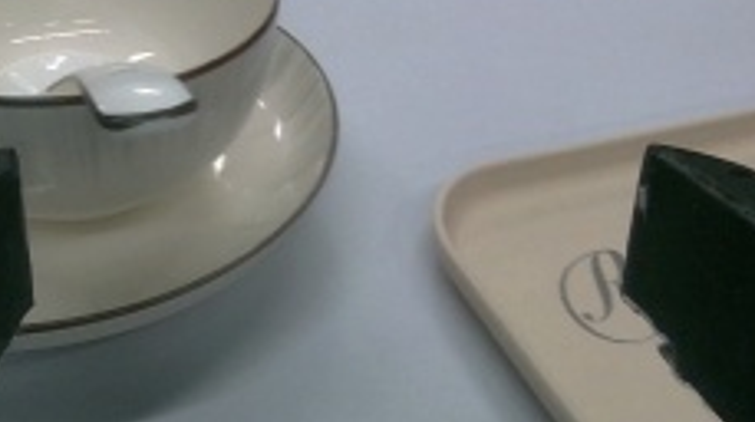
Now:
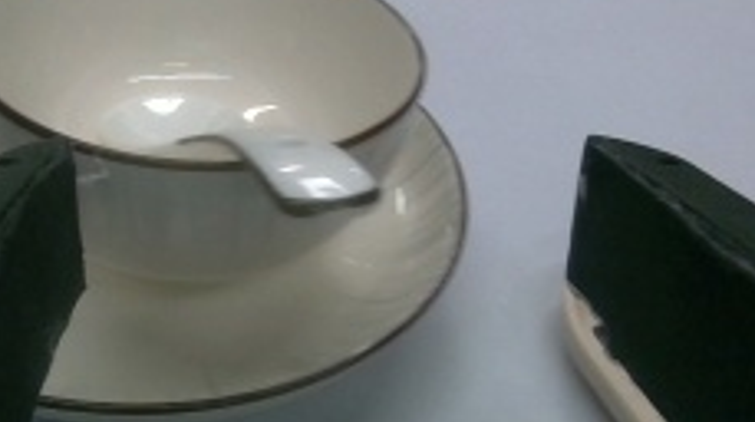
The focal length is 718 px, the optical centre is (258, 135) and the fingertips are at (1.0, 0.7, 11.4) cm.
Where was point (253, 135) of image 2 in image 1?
[96, 70]
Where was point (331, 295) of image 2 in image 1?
[215, 221]
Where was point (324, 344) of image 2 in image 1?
[199, 261]
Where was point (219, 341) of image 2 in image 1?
[106, 269]
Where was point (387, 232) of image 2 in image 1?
[267, 161]
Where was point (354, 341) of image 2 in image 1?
[227, 255]
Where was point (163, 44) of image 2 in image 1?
[40, 3]
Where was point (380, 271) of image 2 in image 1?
[258, 196]
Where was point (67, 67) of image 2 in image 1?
out of view
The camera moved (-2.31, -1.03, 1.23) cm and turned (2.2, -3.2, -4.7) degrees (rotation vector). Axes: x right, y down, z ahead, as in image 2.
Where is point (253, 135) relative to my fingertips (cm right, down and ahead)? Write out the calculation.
In image 1: (96, 70)
Lens distortion: small
With the camera's turn undone = (96, 70) rotated by (-2.2, 3.2, 4.7) degrees = (143, 87)
Shift in x = 143 - 253 = -110 px
Pixels from centre = 143 - 258 = -115 px
Depth = (focal length · move right - pixels from centre · move ahead) / shift = (718 · (-2.31) - (-115) · 1.23) / (-110) = (-1658.58 - (-141.45)) / (-110) = -1517.13 / (-110) = 13.8 cm
Right of the camera = (x - centre x) · depth / focal length = (253 - 258) · 13.8 / 718 = -0.1 cm
Down from the camera = (y - centre y) · depth / focal length = (135 - 135) · 13.8 / 718 = 0.0 cm
From the fingertips = (right, down, depth) - fingertips = (-0.1, 0.0, 13.8) - (1.0, 0.7, 11.4) = (-1.1, -0.7, 2.4) cm
Between the fingers? no
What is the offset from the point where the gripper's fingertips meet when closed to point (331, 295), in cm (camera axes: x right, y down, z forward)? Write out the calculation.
In image 1: (215, 221)
Lens distortion: small
With the camera's turn undone = (215, 221) rotated by (-2.2, 3.2, 4.7) degrees = (247, 247)
Shift in x = 247 - 331 = -84 px
Pixels from centre = 247 - 258 = -11 px
Depth = (focal length · move right - pixels from centre · move ahead) / shift = (718 · (-2.31) - (-11) · 1.23) / (-84) = (-1658.58 - (-13.53)) / (-84) = -1645.05 / (-84) = 19.6 cm
Right of the camera = (x - centre x) · depth / focal length = (331 - 258) · 19.6 / 718 = 2.0 cm
Down from the camera = (y - centre y) · depth / focal length = (295 - 135) · 19.6 / 718 = 4.4 cm
From the fingertips = (right, down, depth) - fingertips = (2.0, 4.4, 19.6) - (1.0, 0.7, 11.4) = (1.0, 3.7, 8.2) cm
Between the fingers? no
